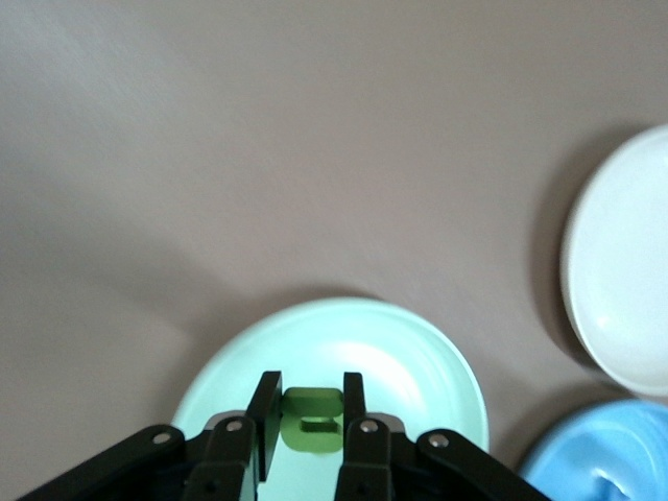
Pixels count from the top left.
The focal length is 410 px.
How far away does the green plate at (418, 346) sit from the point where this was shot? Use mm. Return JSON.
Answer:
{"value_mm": 255}
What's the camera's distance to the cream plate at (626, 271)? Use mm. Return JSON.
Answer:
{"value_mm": 309}
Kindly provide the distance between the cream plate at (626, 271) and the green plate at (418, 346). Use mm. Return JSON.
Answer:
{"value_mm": 185}
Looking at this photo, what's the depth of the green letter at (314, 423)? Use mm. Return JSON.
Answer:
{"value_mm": 147}
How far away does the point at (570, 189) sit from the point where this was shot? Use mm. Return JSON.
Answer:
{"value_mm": 299}
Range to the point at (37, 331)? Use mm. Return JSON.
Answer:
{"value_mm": 218}
